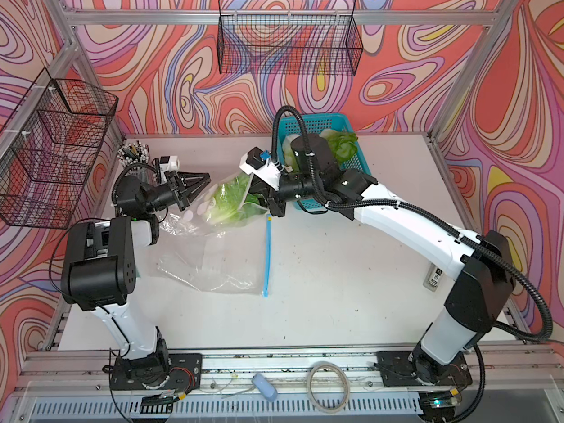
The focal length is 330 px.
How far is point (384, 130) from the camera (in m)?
1.267
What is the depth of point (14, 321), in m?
0.740
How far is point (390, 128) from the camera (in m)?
1.261
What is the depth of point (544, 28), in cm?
78.5
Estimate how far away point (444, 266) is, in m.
0.479
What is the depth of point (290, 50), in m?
1.029
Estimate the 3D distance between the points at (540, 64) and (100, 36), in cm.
116.0
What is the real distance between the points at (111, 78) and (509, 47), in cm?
117.8
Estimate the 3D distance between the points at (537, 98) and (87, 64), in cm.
122.5
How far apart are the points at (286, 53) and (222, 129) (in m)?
0.378
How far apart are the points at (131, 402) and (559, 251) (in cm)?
100.7
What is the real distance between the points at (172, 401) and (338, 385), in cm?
36.7
